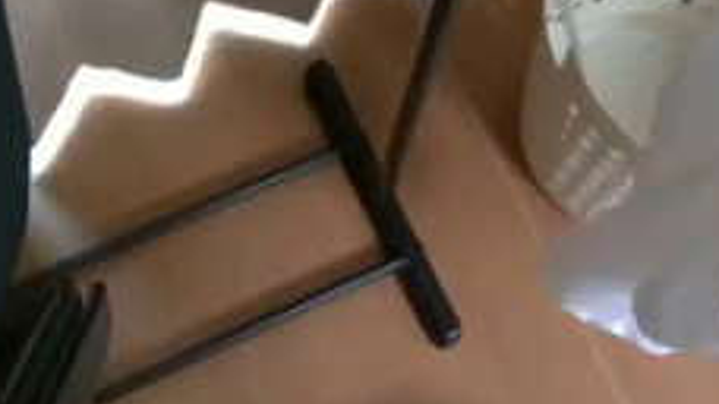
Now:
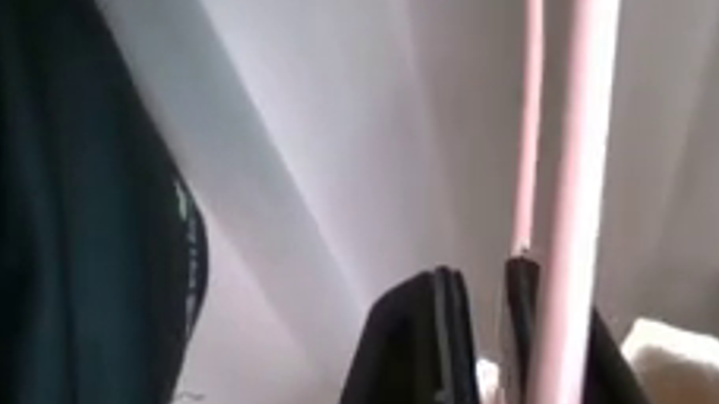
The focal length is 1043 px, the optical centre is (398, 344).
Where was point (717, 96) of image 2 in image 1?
out of view
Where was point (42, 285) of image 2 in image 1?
out of view
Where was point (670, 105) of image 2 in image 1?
out of view
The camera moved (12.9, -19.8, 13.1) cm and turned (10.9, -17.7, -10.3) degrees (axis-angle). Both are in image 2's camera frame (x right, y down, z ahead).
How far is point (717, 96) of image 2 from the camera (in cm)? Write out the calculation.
Match in image 1: out of view, so can't triangulate
Depth by eye ≈ 82.5 cm
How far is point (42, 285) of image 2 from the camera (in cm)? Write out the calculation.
Match in image 1: out of view, so can't triangulate
Depth by eye ≈ 38.1 cm
